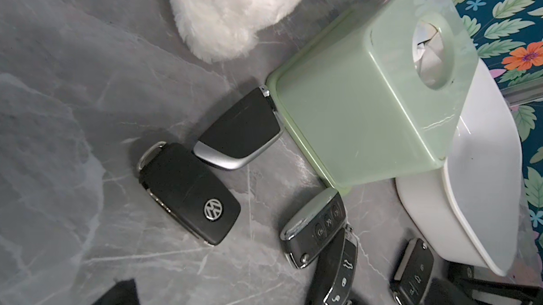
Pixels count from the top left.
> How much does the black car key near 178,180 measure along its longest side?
Lengthwise, the black car key near 178,180 comes in at around 6.8 cm.
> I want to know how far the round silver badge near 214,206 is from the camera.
The round silver badge near 214,206 has a depth from the camera of 18.7 cm.
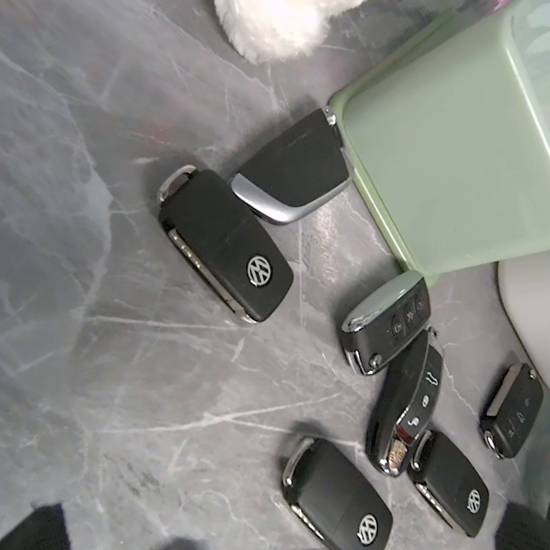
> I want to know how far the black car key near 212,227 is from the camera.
The black car key near 212,227 has a depth from the camera of 18.4 cm.
